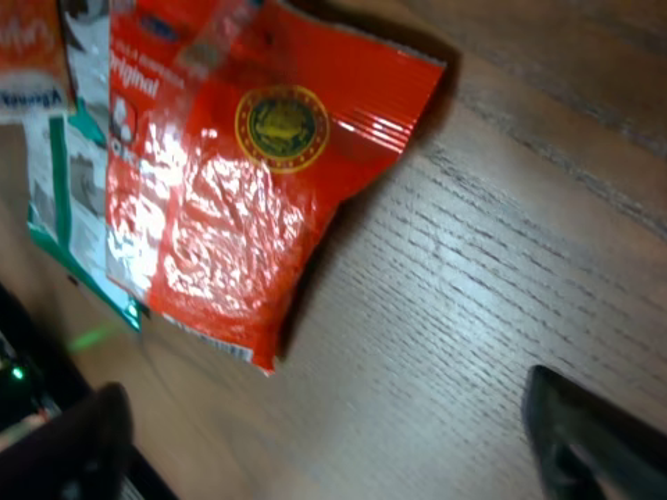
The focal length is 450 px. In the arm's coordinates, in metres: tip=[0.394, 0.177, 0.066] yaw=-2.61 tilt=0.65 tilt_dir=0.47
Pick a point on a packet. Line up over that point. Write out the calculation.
Packet: at (0, 36)
Going straight down, the gripper lands at: (456, 282)
Gap right in the picture ~ -0.208 m
Gap up in the picture ~ 0.080 m
Picture right, in the arm's axes = (cos(yaw), sin(yaw)) = (cos(-2.61), sin(-2.61)) = (-0.862, -0.507)
Picture up, in the arm's axes = (-sin(yaw), cos(yaw)) = (0.507, -0.862)
Move = gap right * picture right + gap up * picture up = -0.208 * (-0.862, -0.507) + 0.080 * (0.507, -0.862) = (0.220, 0.036) m
Goal = tip + move = (0.394, 0.177) + (0.220, 0.036) = (0.614, 0.213) m
Distance to move = sqrt(0.220**2 + 0.036**2) = 0.223 m
Lined up to begin with (within 0.02 m)? 0.223 >= 0.02, so no
